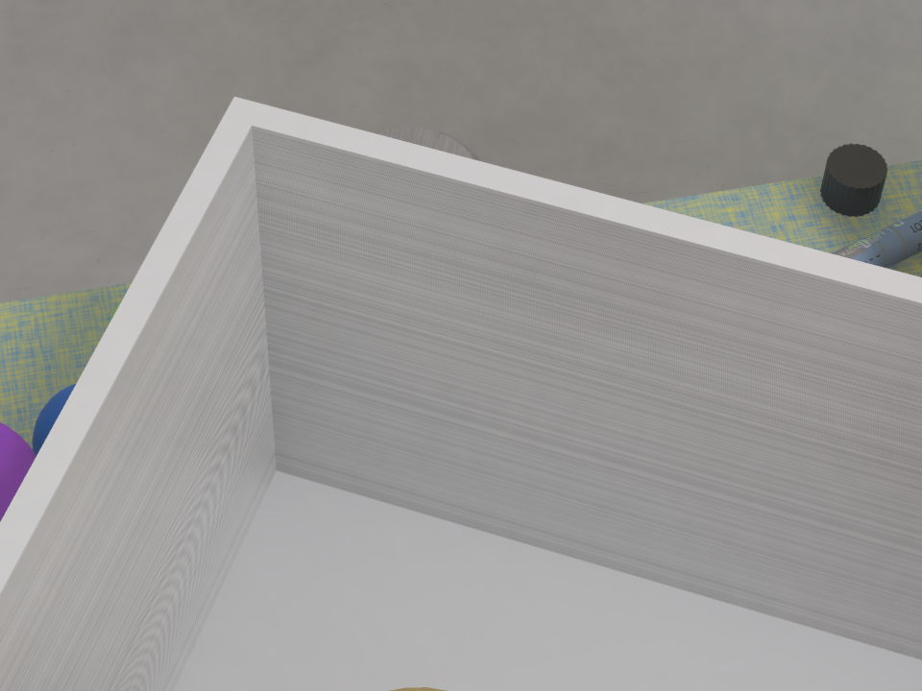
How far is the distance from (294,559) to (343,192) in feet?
0.65

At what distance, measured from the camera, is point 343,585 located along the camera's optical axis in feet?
3.07

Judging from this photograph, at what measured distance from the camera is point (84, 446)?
28.25 inches

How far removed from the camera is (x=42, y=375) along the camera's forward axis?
100.3 cm

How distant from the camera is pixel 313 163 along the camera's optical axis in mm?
804

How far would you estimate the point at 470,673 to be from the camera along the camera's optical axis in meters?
0.91

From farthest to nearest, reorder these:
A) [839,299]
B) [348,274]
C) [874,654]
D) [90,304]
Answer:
[90,304] → [874,654] → [348,274] → [839,299]

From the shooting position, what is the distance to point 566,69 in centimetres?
211.1

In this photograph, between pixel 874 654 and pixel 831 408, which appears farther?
pixel 874 654

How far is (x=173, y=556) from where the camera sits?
0.85 m

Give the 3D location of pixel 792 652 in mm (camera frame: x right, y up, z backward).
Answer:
(136, -126, -923)

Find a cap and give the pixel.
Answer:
(853, 179)

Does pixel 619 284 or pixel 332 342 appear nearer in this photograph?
pixel 619 284

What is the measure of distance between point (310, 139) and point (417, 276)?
72mm

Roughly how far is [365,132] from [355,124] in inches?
50.04

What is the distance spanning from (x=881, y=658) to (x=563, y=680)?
0.13 meters

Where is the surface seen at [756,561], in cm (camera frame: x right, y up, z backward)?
(11.9, -8.7, -90.6)

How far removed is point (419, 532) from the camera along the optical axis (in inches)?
37.55
